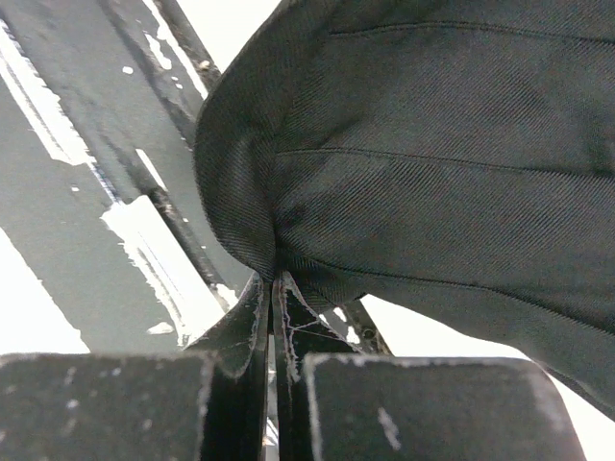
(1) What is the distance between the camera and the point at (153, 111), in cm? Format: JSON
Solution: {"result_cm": 17.7}
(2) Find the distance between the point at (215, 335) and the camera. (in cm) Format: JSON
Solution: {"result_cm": 8.6}
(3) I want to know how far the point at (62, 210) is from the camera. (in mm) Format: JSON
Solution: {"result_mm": 179}
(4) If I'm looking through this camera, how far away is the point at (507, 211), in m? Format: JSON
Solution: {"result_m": 0.181}
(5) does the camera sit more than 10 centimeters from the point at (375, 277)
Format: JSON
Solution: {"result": true}
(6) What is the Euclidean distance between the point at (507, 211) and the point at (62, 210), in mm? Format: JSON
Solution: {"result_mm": 194}
